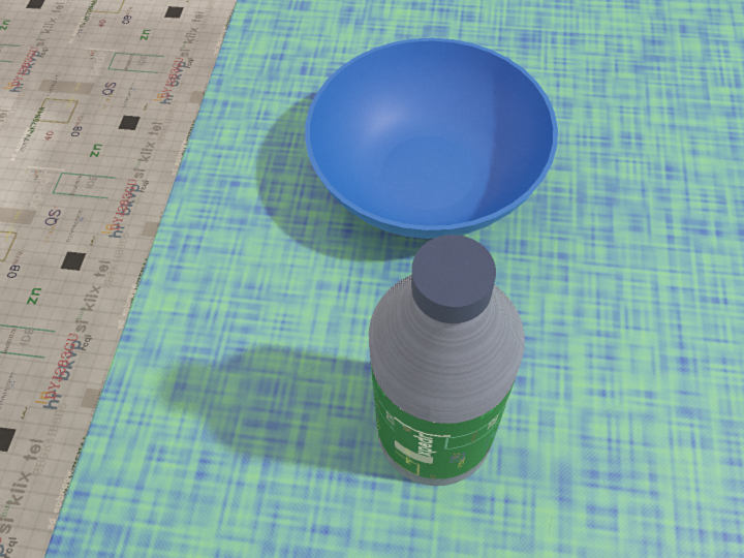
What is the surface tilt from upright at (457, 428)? 0°
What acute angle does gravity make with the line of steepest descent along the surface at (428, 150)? 90°
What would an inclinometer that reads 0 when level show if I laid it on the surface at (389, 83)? 54°
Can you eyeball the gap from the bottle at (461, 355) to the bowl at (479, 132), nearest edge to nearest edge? 0.069m
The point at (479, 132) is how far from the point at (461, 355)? 0.270m
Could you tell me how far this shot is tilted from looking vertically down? 30°
